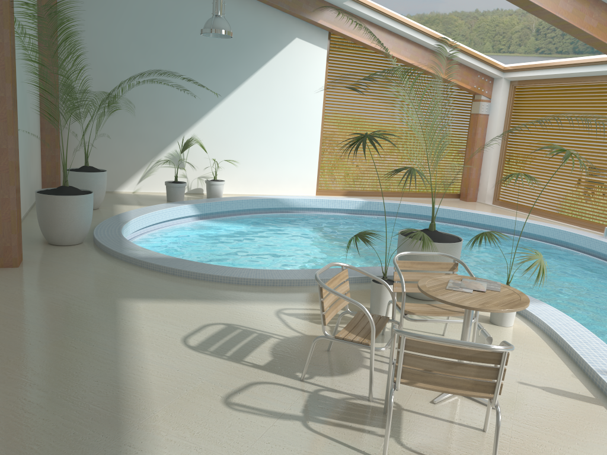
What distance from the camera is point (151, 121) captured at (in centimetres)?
1065

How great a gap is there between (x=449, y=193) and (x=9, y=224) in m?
10.8

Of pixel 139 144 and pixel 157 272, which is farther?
pixel 139 144

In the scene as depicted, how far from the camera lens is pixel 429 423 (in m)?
3.16

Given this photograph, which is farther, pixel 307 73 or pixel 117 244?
pixel 307 73

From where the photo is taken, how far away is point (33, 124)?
884 centimetres

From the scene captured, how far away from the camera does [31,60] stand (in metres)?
5.68

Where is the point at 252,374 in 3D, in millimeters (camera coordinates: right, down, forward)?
(-351, 1005, 3602)

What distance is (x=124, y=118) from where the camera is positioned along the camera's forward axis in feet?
34.4

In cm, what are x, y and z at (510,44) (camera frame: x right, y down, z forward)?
(673, -594, 1707)

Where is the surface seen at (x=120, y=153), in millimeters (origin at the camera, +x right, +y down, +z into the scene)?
(-3682, -1486, 10585)

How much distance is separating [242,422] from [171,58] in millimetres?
9055

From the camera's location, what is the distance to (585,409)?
11.4 ft

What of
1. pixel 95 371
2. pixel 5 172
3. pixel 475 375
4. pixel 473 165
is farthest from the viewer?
pixel 473 165

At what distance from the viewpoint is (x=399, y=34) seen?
11.7 metres

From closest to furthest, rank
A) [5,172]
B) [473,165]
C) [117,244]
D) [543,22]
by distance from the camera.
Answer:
1. [5,172]
2. [117,244]
3. [473,165]
4. [543,22]

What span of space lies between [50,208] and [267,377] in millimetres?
4002

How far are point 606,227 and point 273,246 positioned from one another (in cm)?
586

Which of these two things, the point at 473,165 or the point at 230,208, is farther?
the point at 473,165

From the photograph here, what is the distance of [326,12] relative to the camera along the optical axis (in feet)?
36.3

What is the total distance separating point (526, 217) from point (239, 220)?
628cm

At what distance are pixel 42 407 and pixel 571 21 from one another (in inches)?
303

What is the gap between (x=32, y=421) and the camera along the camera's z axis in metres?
2.89
